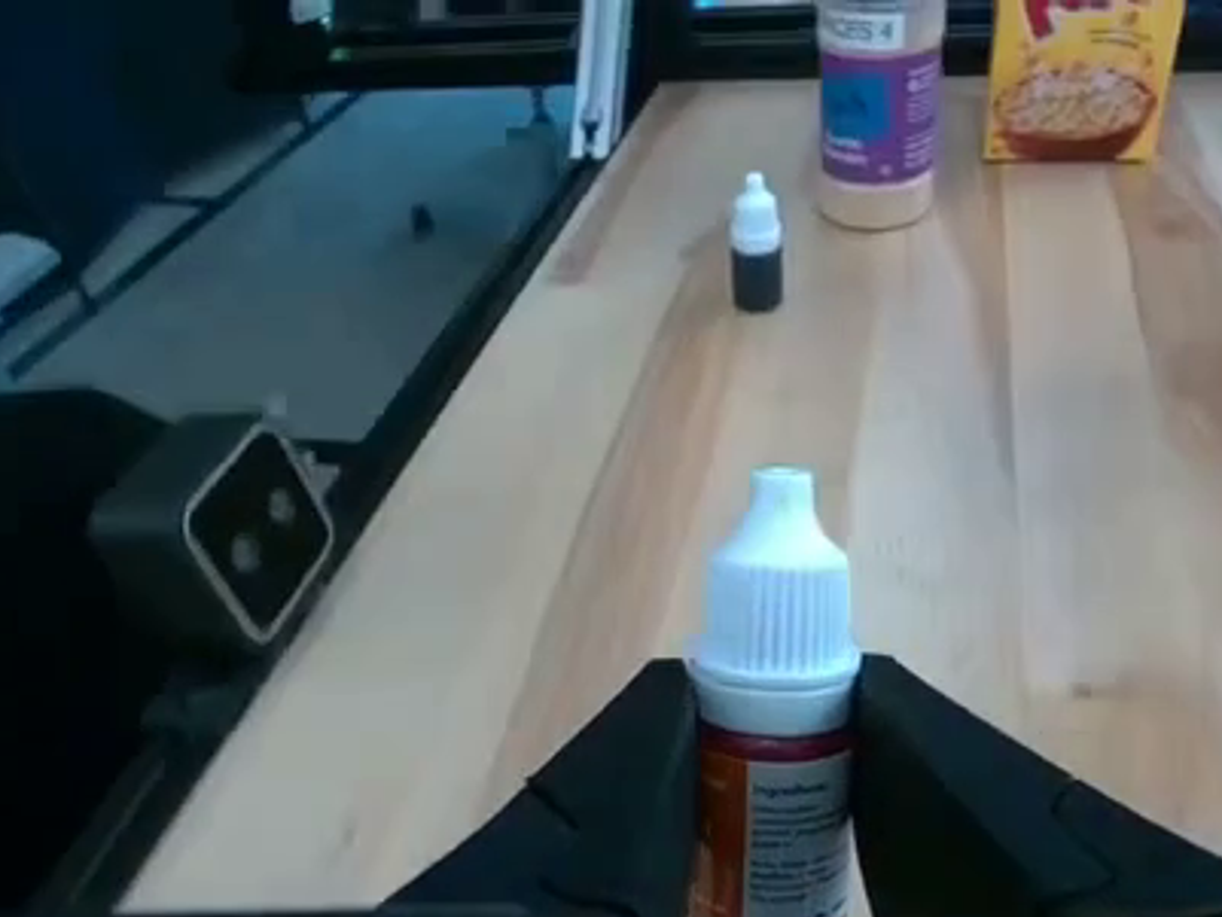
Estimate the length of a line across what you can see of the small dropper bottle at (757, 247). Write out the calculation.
Real size: about 4.7 cm
Edge pixels: (757, 175), (757, 312)
Apparent size = 312 - 175 = 137 px
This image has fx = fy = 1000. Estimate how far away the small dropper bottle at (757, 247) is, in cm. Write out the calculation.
Depth = focal length * real size / apparent size = 1000 * 4.7 / 137 = 34.3 cm
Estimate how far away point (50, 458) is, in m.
0.33
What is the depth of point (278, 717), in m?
0.24
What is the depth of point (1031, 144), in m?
0.43
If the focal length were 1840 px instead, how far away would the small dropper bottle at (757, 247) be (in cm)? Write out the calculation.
Depth = focal length * real size / apparent size = 1840 * 4.7 / 137 = 63.1 cm
